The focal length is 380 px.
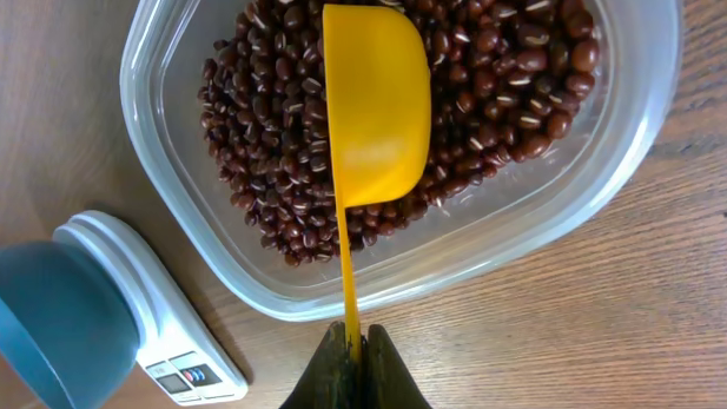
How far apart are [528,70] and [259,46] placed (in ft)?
0.289

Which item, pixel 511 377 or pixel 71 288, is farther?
pixel 71 288

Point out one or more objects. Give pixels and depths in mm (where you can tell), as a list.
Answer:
- clear plastic tub [555, 215]
- teal bowl [54, 327]: 268 mm
- white scale [149, 309]: 324 mm
- yellow scoop [372, 103]: 105 mm

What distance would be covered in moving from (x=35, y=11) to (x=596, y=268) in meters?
0.410

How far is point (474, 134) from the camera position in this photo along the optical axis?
4.64 inches

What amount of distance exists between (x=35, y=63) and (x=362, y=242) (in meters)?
0.355

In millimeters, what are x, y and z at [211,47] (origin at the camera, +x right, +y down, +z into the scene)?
(-56, -57, 139)

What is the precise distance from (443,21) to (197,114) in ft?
0.340

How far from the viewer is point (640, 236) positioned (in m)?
0.139

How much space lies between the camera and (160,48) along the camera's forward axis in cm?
12.8

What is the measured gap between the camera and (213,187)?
161 millimetres

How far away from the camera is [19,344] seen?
0.366 meters

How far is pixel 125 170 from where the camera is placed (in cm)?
31.4

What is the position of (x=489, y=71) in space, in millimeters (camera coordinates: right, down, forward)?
(36, -38, 109)

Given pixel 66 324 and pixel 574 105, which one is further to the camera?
pixel 66 324

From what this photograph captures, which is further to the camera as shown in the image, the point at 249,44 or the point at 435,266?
the point at 249,44

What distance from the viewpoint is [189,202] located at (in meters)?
0.154

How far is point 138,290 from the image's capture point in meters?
0.319
